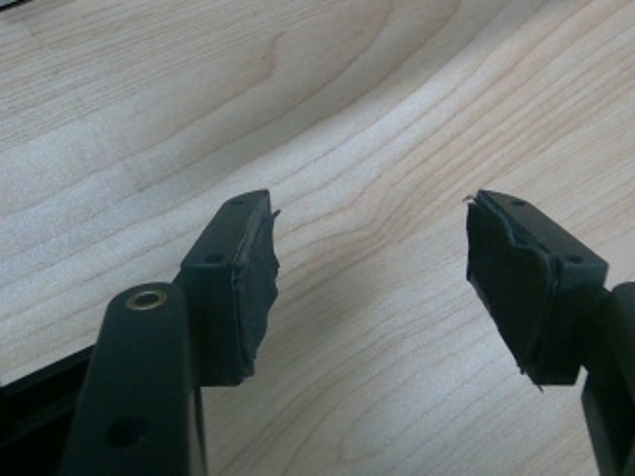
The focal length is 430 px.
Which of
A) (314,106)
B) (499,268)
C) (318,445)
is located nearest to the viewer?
(499,268)

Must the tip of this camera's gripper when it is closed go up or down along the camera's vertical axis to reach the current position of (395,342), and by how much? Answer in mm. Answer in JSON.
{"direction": "down", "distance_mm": 37}

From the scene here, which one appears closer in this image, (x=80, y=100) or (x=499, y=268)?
(x=499, y=268)

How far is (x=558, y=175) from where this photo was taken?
0.154 meters

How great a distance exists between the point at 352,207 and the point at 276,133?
0.035 m

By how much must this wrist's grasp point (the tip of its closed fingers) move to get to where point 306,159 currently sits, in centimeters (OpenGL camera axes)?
(-1.5, 2.2, -3.7)

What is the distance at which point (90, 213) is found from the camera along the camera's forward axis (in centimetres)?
13.3

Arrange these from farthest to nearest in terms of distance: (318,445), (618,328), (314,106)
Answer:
(314,106)
(318,445)
(618,328)

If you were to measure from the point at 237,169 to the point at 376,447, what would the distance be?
9.6 cm

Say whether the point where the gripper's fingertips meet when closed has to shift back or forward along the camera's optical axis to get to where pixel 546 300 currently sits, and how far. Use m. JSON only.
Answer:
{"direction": "back", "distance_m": 0.032}

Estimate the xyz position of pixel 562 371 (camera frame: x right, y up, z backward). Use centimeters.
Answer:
(4.7, -2.6, -8.0)

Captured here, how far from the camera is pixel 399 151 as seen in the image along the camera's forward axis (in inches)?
5.86

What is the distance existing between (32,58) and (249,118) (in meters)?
0.070

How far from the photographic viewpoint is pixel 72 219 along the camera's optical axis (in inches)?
5.20

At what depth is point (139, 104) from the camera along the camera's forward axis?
0.142 meters

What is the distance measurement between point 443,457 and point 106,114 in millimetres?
150

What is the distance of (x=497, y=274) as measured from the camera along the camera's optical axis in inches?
3.73

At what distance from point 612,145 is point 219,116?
0.148m

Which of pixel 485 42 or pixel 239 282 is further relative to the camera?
pixel 485 42

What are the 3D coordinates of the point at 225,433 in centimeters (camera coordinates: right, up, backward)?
(-2.6, -5.6, -12.4)

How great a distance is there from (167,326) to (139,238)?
0.072 metres

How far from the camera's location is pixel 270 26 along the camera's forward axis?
0.154 m

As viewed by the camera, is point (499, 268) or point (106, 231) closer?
point (499, 268)

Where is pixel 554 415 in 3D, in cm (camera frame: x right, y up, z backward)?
(7.7, -5.8, -13.4)

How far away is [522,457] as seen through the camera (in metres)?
0.130

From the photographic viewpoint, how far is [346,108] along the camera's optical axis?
0.493 feet

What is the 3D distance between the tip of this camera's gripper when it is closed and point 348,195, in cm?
3.7
